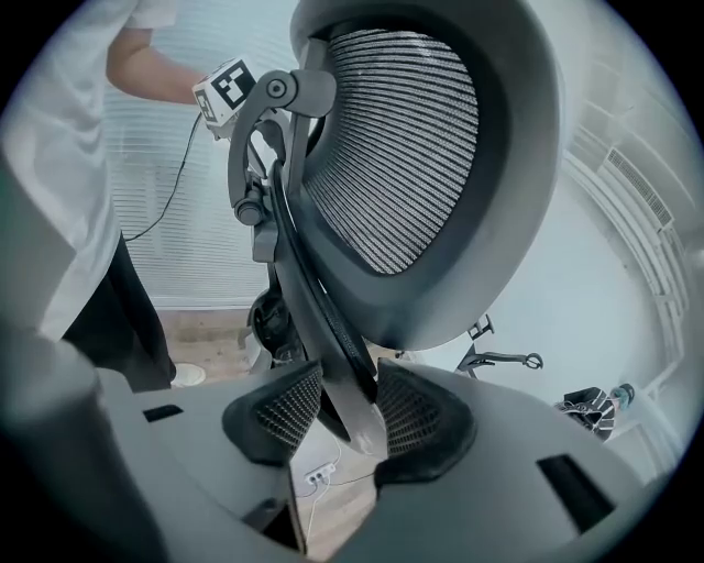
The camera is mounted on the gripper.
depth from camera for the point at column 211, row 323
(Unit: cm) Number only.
84.5
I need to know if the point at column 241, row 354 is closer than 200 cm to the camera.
Yep
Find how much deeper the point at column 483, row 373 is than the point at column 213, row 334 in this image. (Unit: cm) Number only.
95.1
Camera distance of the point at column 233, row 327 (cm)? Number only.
91.6
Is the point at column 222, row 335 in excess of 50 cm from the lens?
Yep
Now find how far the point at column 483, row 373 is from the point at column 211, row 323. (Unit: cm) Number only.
303.6
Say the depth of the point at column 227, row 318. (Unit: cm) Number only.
92.1
